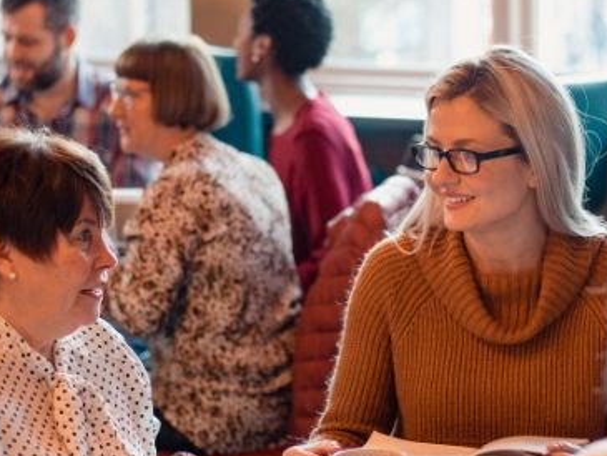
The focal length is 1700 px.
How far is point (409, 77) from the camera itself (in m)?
5.64

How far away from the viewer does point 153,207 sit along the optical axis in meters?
3.52

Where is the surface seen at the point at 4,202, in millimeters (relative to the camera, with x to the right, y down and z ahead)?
(-385, -33, 2205)

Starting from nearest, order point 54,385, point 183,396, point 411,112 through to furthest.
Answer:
point 54,385, point 183,396, point 411,112

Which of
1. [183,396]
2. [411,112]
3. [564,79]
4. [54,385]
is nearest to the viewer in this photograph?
[54,385]

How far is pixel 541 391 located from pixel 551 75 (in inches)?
20.0

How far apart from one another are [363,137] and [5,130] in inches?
123

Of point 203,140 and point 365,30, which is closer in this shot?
point 203,140

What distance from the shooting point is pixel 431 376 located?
2.52m

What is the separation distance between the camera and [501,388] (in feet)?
8.13

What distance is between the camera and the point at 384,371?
2.57 metres

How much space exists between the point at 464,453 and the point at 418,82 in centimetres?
354

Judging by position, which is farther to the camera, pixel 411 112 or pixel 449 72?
pixel 411 112

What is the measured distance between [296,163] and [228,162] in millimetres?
788

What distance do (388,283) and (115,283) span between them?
1088 millimetres

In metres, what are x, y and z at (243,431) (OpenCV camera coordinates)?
(-0.12, 0.42, 3.53)

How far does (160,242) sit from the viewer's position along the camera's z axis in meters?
3.47

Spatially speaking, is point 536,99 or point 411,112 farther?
point 411,112

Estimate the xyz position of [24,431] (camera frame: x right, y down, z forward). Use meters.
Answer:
(-0.35, 0.26, 2.15)

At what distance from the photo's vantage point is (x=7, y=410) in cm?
214

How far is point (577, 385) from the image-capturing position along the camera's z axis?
2.45m

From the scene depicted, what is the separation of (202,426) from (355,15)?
2.51 m

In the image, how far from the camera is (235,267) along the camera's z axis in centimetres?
348
